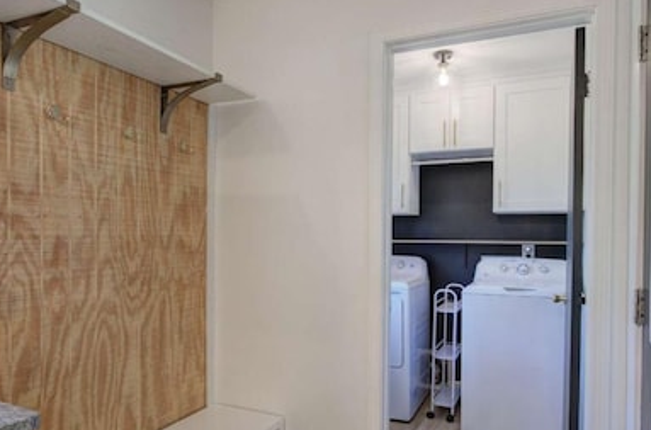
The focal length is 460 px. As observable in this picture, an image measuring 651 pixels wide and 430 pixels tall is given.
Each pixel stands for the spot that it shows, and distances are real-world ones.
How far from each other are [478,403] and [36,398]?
2327 mm

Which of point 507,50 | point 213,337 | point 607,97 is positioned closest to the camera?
point 607,97

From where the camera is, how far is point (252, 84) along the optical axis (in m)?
2.19

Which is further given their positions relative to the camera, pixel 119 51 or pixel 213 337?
pixel 213 337

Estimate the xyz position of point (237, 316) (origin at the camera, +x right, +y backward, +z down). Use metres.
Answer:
(-0.42, -2.19, 0.49)

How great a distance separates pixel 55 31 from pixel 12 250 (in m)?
0.69

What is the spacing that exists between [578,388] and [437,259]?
1.99 metres

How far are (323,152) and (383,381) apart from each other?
39.4 inches

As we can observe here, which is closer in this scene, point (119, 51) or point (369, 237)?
point (119, 51)

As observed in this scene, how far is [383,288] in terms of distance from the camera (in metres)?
1.87

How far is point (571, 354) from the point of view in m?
1.69

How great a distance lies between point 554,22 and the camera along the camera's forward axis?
1.71 metres

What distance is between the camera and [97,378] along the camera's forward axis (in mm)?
1645

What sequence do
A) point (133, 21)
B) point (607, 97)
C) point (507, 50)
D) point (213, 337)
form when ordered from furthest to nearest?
point (507, 50) > point (213, 337) > point (133, 21) > point (607, 97)

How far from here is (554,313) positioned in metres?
2.61

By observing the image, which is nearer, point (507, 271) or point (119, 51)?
point (119, 51)

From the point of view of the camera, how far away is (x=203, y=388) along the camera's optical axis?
7.07ft

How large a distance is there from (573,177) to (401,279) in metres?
1.67

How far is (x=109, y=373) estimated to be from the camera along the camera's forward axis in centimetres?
169

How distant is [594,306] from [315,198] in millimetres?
1135

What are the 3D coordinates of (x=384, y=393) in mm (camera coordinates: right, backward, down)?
(250, -1884, 750)

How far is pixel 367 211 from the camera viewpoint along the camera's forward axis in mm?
1908

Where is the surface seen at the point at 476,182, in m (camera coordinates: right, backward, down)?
(1.15, -3.53, -0.23)
